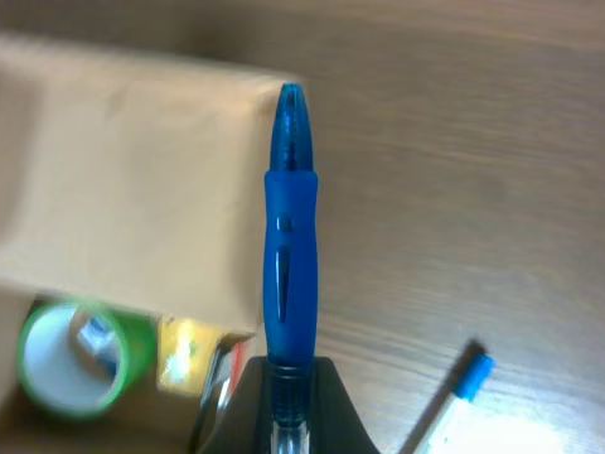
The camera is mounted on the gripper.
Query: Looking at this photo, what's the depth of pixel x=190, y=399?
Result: Roughly 34.1 centimeters.
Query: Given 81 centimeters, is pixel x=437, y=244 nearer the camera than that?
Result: Yes.
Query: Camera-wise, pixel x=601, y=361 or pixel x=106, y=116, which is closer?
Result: Pixel x=106, y=116.
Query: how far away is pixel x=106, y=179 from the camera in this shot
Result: Roughly 24.7 centimeters.
